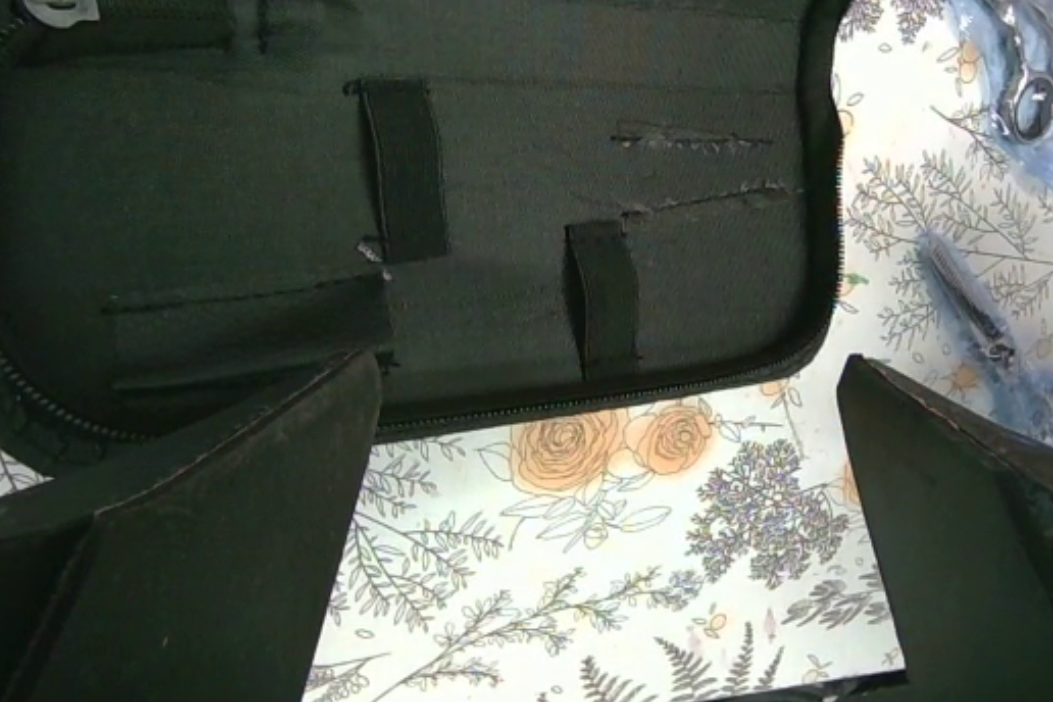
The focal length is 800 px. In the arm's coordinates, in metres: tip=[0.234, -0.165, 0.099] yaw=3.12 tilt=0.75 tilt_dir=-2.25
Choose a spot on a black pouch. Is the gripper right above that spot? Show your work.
Black pouch: at (494, 127)
Spot straight below the gripper: (492, 285)
Offset right in the image ≈ 0.005 m
Offset up in the image ≈ 0.038 m
Image right, in the arm's axes = (cos(yaw), sin(yaw)) = (cos(3.12), sin(3.12)) = (-1.000, 0.022)
Image up, in the arm's axes = (-sin(yaw), cos(yaw)) = (-0.022, -1.000)
Move = offset right × image right + offset up × image up = 0.005 × (-1.000, 0.022) + 0.038 × (-0.022, -1.000) = (-0.006, -0.038) m
New position = tip + move = (0.234, -0.165) + (-0.006, -0.038) = (0.228, -0.203) m
Distance to move = √((-0.006)² + (-0.038)²) = 0.038 m
Lined up (within 0.02 m)? 0.038 ≥ 0.02, so no
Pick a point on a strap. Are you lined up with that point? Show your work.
Strap: at (598, 260)
Spot straight below the gripper: (492, 285)
Offset right in the image ≈ 0.029 m
Offset up in the image ≈ 0.004 m
Image right, in the arm's axes = (cos(yaw), sin(yaw)) = (cos(3.12), sin(3.12)) = (-1.000, 0.022)
Image up, in the arm's axes = (-sin(yaw), cos(yaw)) = (-0.022, -1.000)
Move = offset right × image right + offset up × image up = 0.029 × (-1.000, 0.022) + 0.004 × (-0.022, -1.000) = (-0.029, -0.003) m
New position = tip + move = (0.234, -0.165) + (-0.029, -0.003) = (0.205, -0.168) m
Distance to move = √((-0.029)² + (-0.003)²) = 0.029 m
Lined up (within 0.02 m)? 0.029 ≥ 0.02, so no
